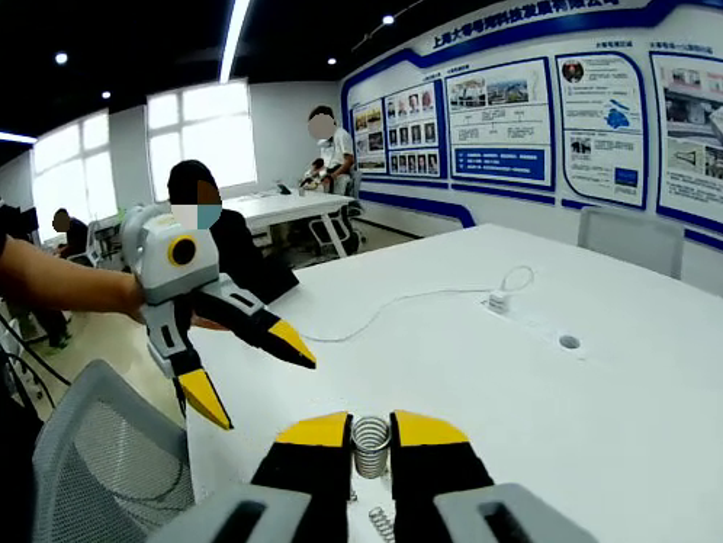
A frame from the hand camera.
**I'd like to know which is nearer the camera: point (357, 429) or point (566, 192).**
point (357, 429)

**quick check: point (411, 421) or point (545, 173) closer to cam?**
point (411, 421)

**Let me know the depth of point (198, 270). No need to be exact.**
9 inches

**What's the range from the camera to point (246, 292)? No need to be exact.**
10 inches

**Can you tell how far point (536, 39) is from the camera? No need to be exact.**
60 inches

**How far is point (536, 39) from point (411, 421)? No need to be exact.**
104 inches

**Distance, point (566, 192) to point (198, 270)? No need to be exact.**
93 inches

